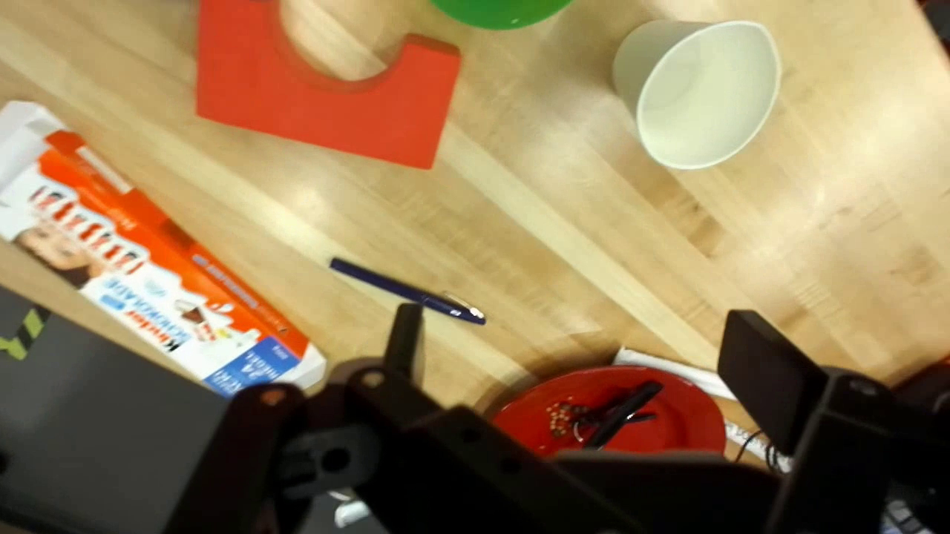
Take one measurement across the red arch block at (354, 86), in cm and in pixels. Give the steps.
Actual size ~ 15.3 cm
Edge pixels: (197, 49), (448, 109)
Apparent size = sqrt((448 - 197)**2 + (109 - 49)**2) = 258 px
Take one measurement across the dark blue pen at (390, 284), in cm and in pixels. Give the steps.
Actual size ~ 14.1 cm
Edge pixels: (329, 262), (486, 320)
Apparent size = sqrt((486 - 329)**2 + (320 - 262)**2) = 167 px
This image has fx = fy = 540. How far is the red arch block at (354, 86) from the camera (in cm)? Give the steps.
Depth = focal length * actual size / apparent size = 540 * 15.3 / 258 = 32.0 cm
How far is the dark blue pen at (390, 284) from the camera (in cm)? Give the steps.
Depth = focal length * actual size / apparent size = 540 * 14.1 / 167 = 45.6 cm
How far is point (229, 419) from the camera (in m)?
0.098
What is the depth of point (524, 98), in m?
0.382
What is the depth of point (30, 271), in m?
0.435
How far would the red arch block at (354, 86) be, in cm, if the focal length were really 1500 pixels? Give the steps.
Depth = focal length * actual size / apparent size = 1500 * 15.3 / 258 = 89.0 cm
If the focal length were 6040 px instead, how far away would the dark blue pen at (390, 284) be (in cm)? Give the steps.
Depth = focal length * actual size / apparent size = 6040 * 14.1 / 167 = 510.0 cm
